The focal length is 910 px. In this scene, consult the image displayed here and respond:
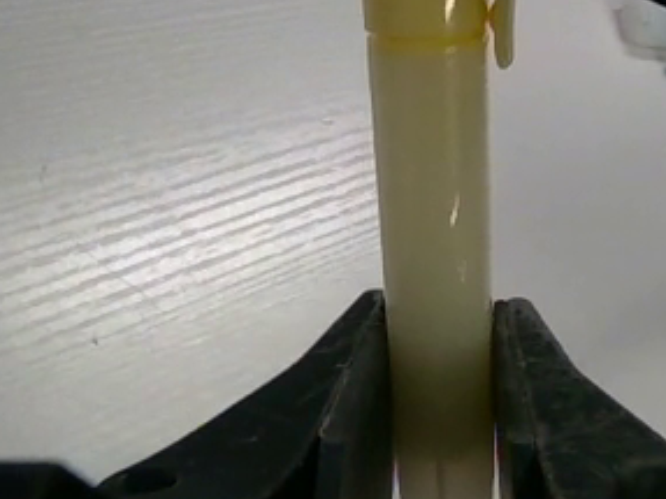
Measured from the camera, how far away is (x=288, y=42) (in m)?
0.30

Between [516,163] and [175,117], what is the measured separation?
0.374 feet

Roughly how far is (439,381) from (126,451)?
0.461 ft

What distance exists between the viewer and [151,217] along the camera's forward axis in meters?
0.26

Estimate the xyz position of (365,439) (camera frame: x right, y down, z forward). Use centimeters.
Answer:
(0.3, 1.8, 8.8)

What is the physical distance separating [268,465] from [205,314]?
179 millimetres

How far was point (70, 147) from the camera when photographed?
0.867ft

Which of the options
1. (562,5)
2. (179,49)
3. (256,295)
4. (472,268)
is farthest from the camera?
(562,5)

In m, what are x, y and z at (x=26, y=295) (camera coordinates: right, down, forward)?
(-0.077, 0.012, 0.247)

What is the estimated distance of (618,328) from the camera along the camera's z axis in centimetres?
29.7

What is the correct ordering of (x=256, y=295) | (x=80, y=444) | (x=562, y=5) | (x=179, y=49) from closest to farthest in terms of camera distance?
(x=80, y=444), (x=256, y=295), (x=179, y=49), (x=562, y=5)

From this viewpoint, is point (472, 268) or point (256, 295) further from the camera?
point (256, 295)

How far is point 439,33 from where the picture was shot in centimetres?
10.4

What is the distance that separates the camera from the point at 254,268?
0.27 m

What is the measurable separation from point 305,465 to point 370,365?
30 millimetres

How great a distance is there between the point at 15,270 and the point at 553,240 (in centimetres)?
16.4

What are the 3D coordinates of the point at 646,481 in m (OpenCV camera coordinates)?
(0.012, 0.009, 0.033)

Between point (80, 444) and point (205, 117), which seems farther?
point (205, 117)

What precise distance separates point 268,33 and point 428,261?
198mm

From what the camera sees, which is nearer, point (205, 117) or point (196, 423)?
point (196, 423)

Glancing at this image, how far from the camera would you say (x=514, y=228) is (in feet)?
0.98

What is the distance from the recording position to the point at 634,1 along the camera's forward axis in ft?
1.17

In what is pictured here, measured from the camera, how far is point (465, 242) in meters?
0.12
